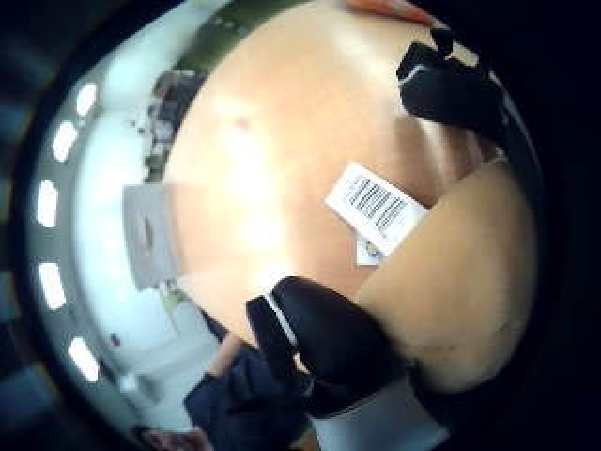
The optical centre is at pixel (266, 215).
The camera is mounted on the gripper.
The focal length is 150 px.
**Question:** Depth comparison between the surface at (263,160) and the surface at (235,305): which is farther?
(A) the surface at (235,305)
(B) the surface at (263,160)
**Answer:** (A)

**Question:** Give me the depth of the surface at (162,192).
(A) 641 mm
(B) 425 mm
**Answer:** (B)

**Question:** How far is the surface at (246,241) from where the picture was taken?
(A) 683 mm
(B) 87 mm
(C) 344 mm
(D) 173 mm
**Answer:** (D)

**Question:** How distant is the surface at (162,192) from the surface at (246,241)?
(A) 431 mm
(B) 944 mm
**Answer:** (A)

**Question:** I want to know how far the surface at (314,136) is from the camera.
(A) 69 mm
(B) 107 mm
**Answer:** (B)

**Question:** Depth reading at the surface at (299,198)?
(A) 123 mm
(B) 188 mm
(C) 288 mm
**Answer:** (A)

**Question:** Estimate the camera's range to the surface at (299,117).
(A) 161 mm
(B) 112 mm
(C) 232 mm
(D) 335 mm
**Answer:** (B)

